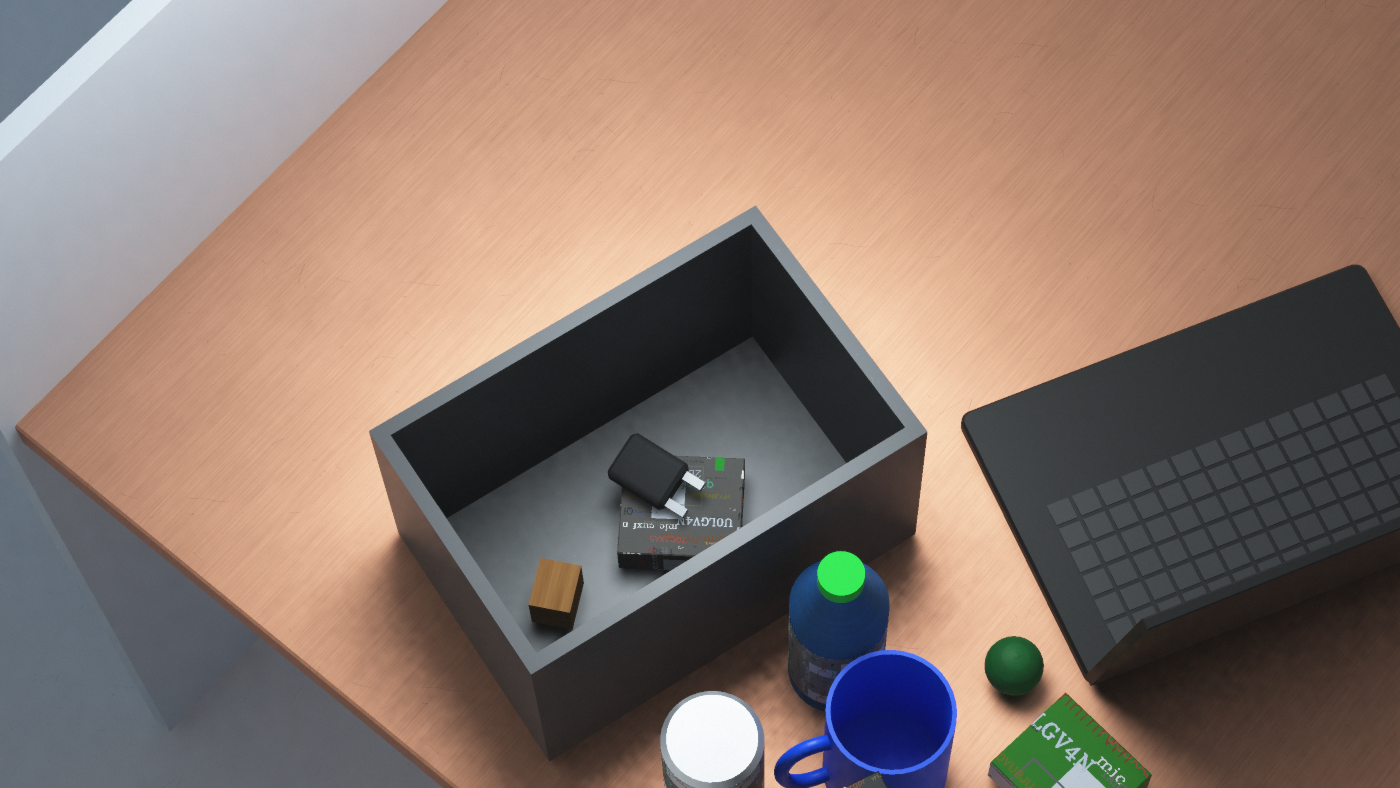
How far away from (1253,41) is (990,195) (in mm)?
241

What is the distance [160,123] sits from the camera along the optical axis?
78.58 inches

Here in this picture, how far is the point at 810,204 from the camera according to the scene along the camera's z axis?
7.053 feet

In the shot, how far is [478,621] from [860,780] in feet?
0.941

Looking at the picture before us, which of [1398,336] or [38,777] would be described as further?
[38,777]

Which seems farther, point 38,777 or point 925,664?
point 38,777

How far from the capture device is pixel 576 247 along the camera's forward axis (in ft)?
7.015

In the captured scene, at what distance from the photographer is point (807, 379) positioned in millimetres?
2031

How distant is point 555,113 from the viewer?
7.178 feet

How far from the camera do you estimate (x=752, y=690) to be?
1.988 metres

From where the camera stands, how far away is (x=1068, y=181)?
2154 mm

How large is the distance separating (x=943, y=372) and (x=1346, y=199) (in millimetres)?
330

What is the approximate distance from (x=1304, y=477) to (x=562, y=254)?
21.81 inches

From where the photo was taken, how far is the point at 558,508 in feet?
6.712

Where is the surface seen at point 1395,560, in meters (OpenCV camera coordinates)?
(0.472, 0.113, 1.988)

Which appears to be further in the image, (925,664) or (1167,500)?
(1167,500)

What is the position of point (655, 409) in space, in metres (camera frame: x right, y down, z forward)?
(-0.032, 0.011, 2.077)
